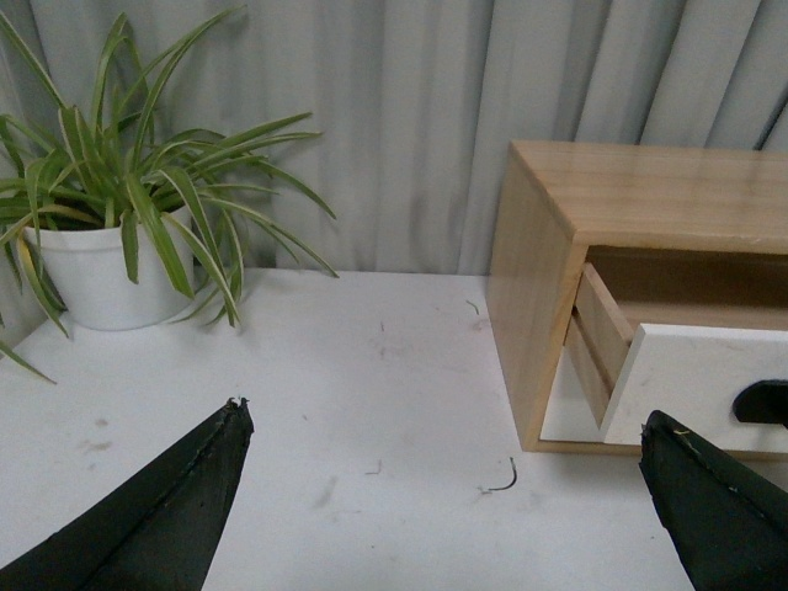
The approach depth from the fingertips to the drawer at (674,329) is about 126 mm.
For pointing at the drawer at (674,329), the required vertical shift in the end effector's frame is down.
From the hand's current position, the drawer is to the right.
